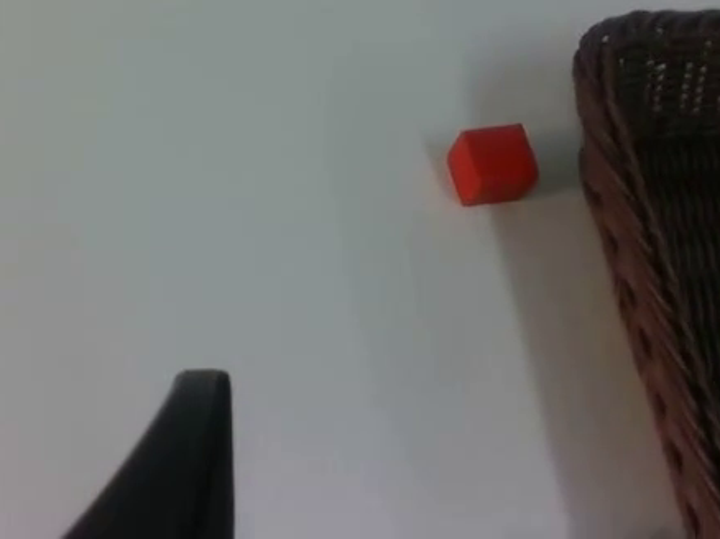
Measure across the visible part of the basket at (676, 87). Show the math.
True size ≈ 20.7 cm
Edges: (677, 13), (677, 495)
Size in pixels = 495 − 13 = 482 px
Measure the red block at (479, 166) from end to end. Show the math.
True size ≈ 3.9 cm
Edges: (450, 171), (535, 159)
Size in pixels = √((535 − 450)² + (171 − 159)²) = 86 px
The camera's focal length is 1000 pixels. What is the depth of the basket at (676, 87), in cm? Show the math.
Distance from the camera = focal length × true size ÷ size in pixels = 1000 × 20.7 ÷ 482 = 42.9 cm
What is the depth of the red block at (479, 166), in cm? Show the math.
Distance from the camera = focal length × true size ÷ size in pixels = 1000 × 3.9 ÷ 86 = 45.3 cm
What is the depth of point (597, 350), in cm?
44.5
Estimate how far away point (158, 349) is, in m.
0.42
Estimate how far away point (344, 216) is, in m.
0.46
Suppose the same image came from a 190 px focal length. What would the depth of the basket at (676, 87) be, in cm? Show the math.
Distance from the camera = focal length × true size ÷ size in pixels = 190 × 20.7 ÷ 482 = 8.2 cm
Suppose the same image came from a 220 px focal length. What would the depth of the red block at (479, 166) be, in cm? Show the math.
Distance from the camera = focal length × true size ÷ size in pixels = 220 × 3.9 ÷ 86 = 10.0 cm
